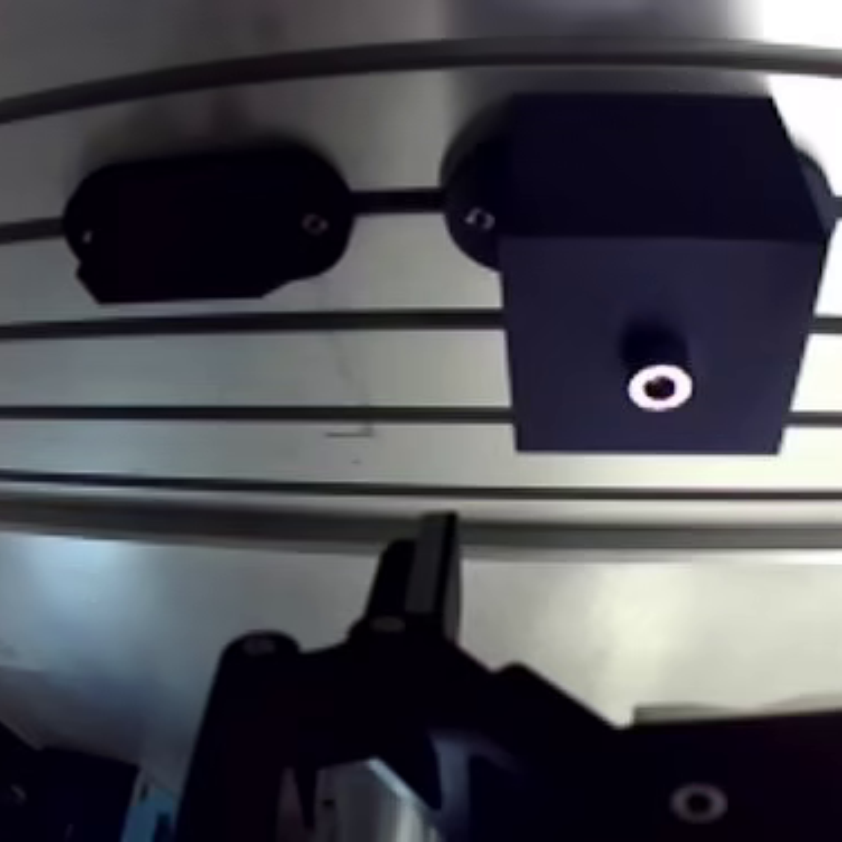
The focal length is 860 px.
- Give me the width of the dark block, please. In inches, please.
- 2.9 inches
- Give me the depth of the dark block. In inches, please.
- 7.3 inches
